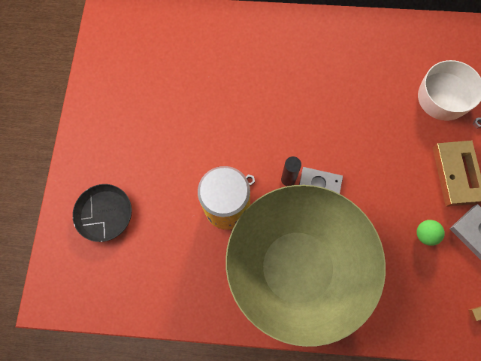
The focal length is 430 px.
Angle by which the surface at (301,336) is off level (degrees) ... 66
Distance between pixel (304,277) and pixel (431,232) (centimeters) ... 20.3
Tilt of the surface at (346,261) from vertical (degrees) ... 42
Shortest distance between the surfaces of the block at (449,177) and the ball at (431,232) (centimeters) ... 4.0
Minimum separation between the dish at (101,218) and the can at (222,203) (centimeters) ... 11.7
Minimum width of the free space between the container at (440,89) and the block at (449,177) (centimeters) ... 4.4
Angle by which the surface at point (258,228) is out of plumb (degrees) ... 37
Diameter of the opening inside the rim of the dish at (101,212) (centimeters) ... 9.2
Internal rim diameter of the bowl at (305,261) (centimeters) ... 21.5
